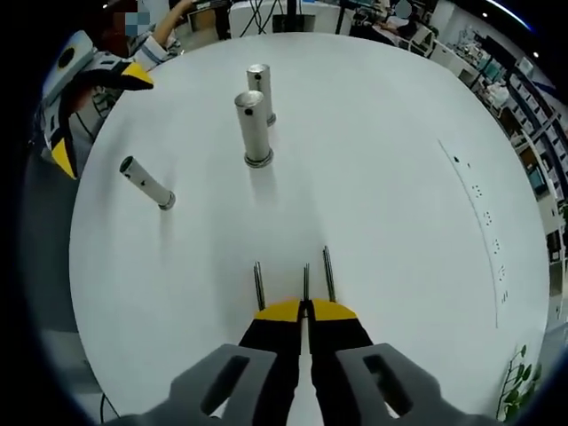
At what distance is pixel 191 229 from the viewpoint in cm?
13.6

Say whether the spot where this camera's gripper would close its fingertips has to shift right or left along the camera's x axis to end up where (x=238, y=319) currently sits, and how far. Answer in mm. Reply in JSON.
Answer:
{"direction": "left", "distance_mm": 45}

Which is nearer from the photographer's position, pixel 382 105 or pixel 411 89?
pixel 382 105

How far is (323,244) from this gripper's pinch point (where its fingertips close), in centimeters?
4.6

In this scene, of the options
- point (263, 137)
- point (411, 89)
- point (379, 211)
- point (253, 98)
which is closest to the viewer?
point (253, 98)

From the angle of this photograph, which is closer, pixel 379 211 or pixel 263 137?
pixel 263 137

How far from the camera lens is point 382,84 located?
0.230 meters

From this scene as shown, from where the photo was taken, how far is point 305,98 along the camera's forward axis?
7.76 inches

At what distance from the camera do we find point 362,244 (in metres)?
0.140

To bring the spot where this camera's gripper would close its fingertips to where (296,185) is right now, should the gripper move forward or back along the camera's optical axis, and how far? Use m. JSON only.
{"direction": "forward", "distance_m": 0.028}

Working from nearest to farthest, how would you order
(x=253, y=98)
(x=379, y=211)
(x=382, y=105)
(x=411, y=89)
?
1. (x=253, y=98)
2. (x=379, y=211)
3. (x=382, y=105)
4. (x=411, y=89)

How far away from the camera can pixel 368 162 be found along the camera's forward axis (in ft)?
0.547

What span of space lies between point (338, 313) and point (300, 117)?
0.610 ft

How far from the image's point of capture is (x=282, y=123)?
0.584ft

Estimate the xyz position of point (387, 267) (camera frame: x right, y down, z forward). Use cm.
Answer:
(7.4, 4.1, 13.4)

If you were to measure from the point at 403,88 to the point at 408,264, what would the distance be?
0.309m

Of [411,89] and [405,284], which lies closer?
[405,284]

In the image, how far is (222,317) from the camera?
0.116 metres

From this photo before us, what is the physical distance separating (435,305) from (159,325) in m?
0.244

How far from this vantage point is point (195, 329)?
0.110 meters

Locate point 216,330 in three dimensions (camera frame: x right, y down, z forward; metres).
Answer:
(-0.058, 0.084, 0.112)

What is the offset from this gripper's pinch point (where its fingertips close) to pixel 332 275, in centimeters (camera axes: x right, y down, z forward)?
(2.3, -1.9, 0.5)

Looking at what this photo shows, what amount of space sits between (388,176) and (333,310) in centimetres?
13.4

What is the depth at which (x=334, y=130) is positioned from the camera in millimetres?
179

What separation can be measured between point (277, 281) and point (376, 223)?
92 millimetres

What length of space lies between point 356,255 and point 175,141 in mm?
218

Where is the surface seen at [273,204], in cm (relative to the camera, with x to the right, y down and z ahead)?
(-1.7, -1.0, 14.7)
